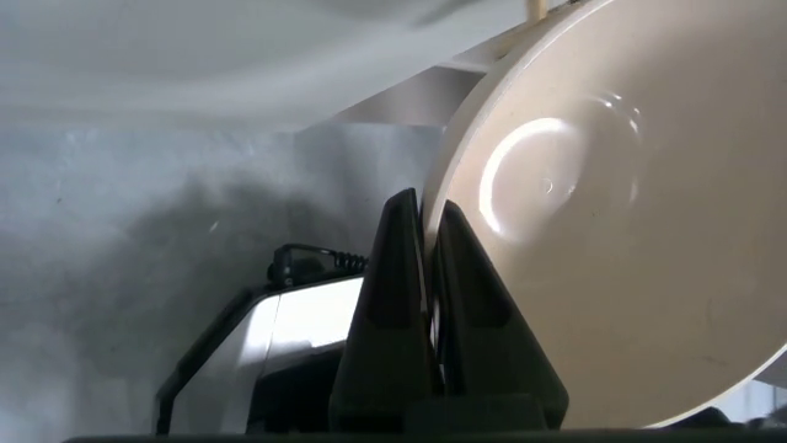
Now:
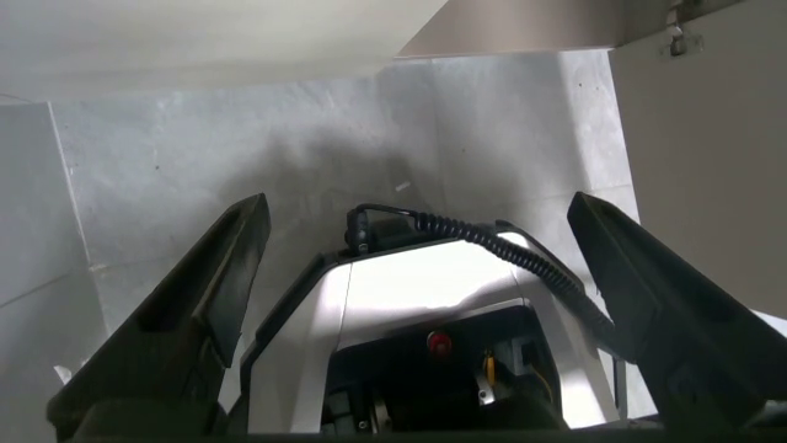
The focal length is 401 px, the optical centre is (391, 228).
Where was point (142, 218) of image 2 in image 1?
[33, 252]
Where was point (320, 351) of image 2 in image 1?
[246, 378]
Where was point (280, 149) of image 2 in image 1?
[199, 189]
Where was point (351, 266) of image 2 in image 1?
[279, 297]
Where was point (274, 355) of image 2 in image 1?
[199, 385]
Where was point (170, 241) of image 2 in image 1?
[65, 278]
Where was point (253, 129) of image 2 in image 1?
[172, 169]
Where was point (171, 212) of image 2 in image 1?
[71, 246]
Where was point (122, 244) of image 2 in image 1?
[3, 280]
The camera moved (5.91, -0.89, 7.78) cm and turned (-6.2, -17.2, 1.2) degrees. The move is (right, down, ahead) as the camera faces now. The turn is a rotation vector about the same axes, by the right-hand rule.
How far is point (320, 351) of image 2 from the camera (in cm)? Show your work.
Match in image 1: (246, 378)
Lens distortion: small
With the camera's turn undone = (246, 378) rotated by (6.2, 17.2, -1.2) degrees = (377, 325)
Parallax in x = 377 - 320 = 57 px
Pixels from centre = 377 - 391 = -14 px
Depth = (focal length * move right - pixels from centre * move ahead) / parallax = (401 * 5.91 - (-14) * 7.78) / 57 = (2369.91 - (-108.92)) / 57 = 2478.83 / 57 = 43.5 cm
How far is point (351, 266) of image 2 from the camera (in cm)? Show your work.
Match in image 1: (279, 297)
Lens distortion: small
With the camera's turn undone = (279, 297) rotated by (6.2, 17.2, -1.2) degrees = (404, 252)
Parallax in x = 404 - 351 = 53 px
Pixels from centre = 404 - 391 = 13 px
Depth = (focal length * move right - pixels from centre * move ahead) / parallax = (401 * 5.91 - 13 * 7.78) / 53 = (2369.91 - 101.14) / 53 = 2268.77 / 53 = 42.8 cm
